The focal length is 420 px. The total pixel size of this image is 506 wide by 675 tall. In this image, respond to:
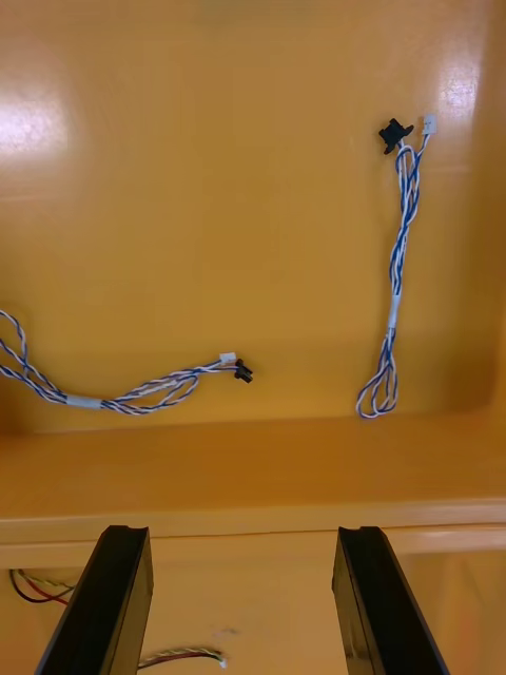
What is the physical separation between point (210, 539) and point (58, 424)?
0.115 m

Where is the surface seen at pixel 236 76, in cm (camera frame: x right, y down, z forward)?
(-0.3, -11.4, 18.1)

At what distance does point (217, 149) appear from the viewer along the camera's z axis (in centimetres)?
19.2

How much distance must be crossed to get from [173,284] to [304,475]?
0.117 m

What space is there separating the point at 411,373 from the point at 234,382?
10.0 cm

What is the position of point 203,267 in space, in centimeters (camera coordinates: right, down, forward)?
(-2.0, -3.5, 21.2)

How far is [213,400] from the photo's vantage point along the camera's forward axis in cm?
24.0

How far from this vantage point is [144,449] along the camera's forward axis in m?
0.233

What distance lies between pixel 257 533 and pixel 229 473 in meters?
0.032

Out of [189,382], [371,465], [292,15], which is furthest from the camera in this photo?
[189,382]

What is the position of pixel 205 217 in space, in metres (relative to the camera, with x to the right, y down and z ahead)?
(-0.019, -0.058, 0.203)

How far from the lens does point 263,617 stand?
306 mm

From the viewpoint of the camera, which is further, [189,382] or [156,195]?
[189,382]

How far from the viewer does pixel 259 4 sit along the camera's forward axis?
17.1 centimetres

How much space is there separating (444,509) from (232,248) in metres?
0.157

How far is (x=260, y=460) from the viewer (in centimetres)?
21.9

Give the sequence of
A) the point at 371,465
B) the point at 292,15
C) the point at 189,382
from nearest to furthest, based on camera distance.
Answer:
the point at 292,15
the point at 371,465
the point at 189,382

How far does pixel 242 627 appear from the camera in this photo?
310 mm

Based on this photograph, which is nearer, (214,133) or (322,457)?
(214,133)

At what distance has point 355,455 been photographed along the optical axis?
21.8 cm

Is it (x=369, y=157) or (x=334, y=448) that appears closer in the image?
(x=369, y=157)

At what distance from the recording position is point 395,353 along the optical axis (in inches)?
9.01

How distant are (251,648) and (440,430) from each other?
0.232m
